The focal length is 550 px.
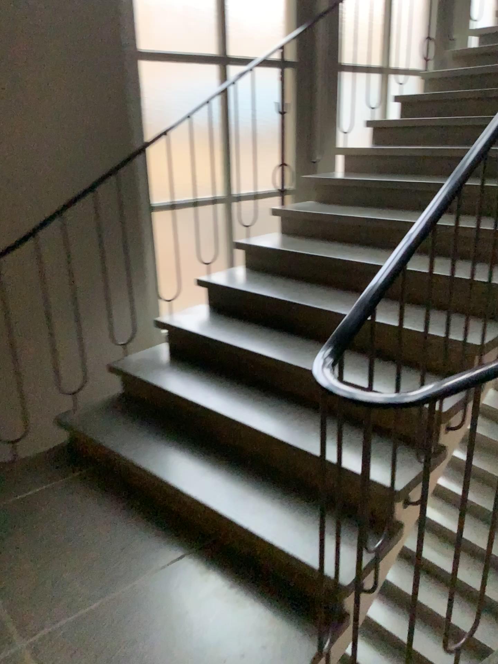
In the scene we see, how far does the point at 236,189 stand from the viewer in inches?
143

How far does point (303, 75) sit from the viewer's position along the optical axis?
388cm

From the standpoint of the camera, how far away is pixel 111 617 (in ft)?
5.52

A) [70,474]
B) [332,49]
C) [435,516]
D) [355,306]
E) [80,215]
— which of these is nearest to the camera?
[355,306]

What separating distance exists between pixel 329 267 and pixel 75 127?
1.45 m

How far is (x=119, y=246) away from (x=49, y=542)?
1.60 meters

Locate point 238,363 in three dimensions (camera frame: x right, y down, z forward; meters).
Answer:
(-0.04, 0.18, 2.62)

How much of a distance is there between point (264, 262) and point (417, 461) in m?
1.57

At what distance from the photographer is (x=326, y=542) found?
1.71 m

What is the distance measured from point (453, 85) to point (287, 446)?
3.30 metres

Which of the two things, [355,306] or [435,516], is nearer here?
[355,306]

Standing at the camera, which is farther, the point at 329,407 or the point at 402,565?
the point at 402,565

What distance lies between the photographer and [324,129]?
3885 millimetres

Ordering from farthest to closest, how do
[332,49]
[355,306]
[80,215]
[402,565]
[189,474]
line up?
[332,49] > [80,215] > [189,474] > [402,565] > [355,306]

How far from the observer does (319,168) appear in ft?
12.2

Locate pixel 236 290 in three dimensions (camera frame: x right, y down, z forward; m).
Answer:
(-0.06, -0.18, 2.92)

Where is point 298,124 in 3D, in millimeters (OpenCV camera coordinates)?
(358, -1425, 3936)

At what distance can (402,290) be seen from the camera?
219 centimetres

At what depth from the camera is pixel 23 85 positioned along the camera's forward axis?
2.55 m

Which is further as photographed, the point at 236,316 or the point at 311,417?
the point at 236,316

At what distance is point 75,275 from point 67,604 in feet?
5.58

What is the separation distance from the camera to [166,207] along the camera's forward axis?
3.35m

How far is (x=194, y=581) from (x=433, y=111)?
10.9 feet
